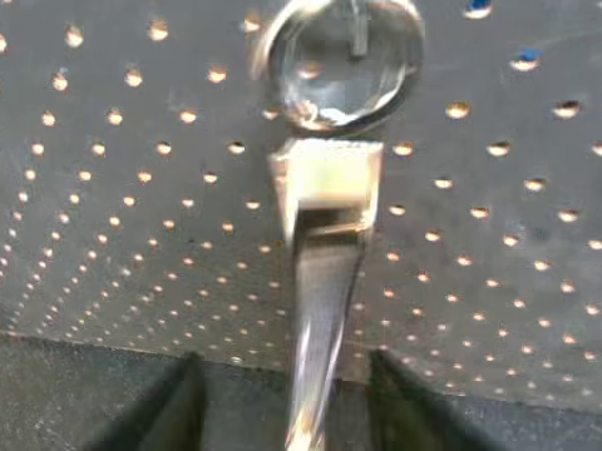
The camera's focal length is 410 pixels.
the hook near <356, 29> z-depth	10.0 cm
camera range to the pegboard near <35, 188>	17.2 cm
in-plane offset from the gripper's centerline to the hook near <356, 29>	right: 1.9 cm and up: 7.4 cm
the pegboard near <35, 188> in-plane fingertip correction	left: 10.6 cm and up: 1.3 cm
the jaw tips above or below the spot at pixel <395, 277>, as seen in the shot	below
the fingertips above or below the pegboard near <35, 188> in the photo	below
